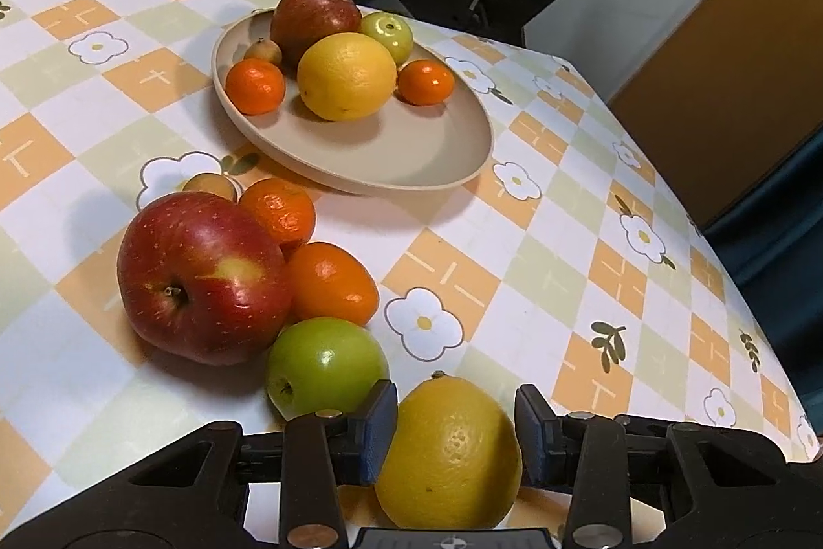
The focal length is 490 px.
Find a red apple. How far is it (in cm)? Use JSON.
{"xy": [204, 291], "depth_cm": 14.3}
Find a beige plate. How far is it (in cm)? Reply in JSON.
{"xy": [405, 147], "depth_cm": 31.2}
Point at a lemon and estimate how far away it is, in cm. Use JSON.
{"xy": [347, 74], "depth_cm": 25.4}
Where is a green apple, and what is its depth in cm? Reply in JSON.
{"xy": [322, 364], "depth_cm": 16.0}
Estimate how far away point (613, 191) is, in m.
0.440
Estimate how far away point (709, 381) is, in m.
0.350
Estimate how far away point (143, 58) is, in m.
0.244
